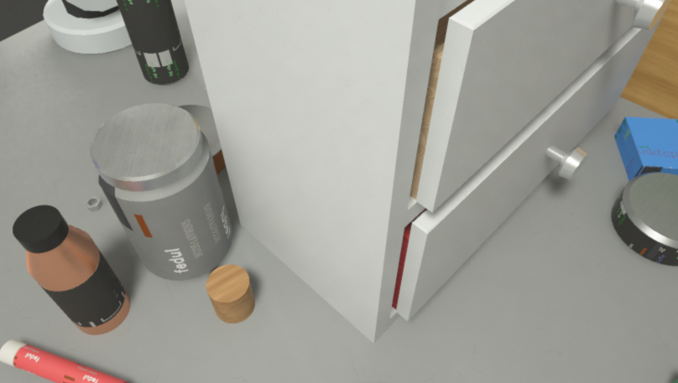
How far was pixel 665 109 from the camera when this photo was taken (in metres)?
0.951

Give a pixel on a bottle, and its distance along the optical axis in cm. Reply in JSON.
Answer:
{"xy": [71, 270], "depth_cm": 37.0}

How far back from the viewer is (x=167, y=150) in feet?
1.234

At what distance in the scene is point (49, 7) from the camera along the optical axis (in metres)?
0.663

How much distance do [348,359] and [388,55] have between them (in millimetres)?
278

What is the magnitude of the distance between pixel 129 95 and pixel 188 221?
0.276 m

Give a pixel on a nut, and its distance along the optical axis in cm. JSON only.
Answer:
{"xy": [92, 201], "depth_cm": 51.8}

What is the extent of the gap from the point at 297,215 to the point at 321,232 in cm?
2.6

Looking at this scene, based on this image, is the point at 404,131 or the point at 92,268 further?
the point at 92,268

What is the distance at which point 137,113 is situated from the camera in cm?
39.9

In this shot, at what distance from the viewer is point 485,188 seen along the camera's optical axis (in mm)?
368

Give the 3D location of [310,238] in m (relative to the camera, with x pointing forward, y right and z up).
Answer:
(0.399, -0.021, -0.035)

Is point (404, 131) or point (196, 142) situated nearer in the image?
point (404, 131)

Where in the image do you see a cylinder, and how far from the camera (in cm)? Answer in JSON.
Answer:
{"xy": [231, 293], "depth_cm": 41.8}

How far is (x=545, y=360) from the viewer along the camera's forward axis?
16.66 inches

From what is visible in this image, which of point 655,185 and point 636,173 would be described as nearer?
point 655,185

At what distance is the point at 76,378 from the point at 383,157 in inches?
11.61

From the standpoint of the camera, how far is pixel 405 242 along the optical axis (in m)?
0.357

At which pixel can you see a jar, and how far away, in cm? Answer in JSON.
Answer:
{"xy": [164, 189], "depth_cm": 37.5}

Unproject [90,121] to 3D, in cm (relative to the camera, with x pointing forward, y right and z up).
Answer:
(59.0, -27.1, 7.7)

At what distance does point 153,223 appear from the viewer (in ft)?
1.294
